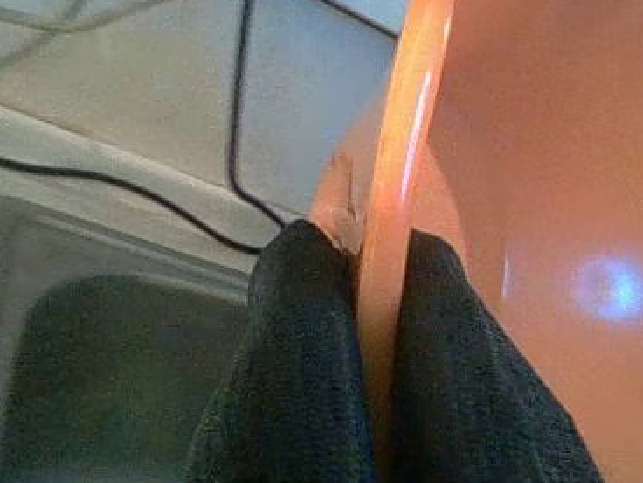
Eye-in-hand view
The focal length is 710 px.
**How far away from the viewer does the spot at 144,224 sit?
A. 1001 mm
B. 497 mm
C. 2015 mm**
B.

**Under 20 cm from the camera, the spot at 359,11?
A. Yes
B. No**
B.

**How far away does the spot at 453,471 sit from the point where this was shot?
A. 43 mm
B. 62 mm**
B.

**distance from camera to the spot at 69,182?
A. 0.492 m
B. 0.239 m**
A.

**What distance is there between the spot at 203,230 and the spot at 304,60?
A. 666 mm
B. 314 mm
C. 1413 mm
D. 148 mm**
D.

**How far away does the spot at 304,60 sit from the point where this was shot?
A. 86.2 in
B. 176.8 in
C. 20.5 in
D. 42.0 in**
C.

